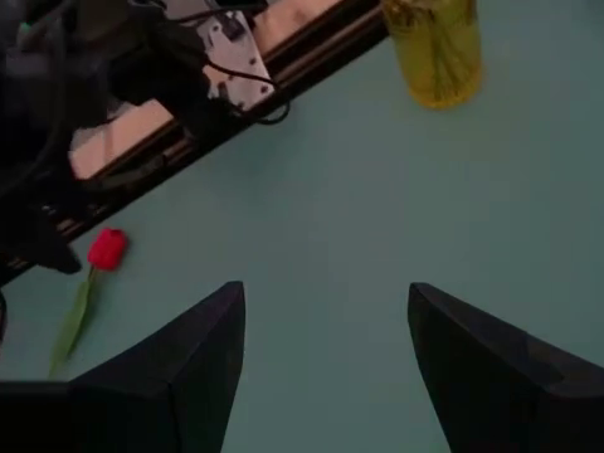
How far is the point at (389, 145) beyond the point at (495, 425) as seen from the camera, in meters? 0.282 m
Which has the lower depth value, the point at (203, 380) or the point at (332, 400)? the point at (203, 380)
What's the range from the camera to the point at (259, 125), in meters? 0.432 m
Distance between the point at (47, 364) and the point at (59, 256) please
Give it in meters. 0.238 m
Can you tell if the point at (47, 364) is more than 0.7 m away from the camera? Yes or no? no
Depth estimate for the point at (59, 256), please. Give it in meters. 0.262 m
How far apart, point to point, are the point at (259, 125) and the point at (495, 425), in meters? 0.396 m
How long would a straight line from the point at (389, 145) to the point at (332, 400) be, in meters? 0.210 m
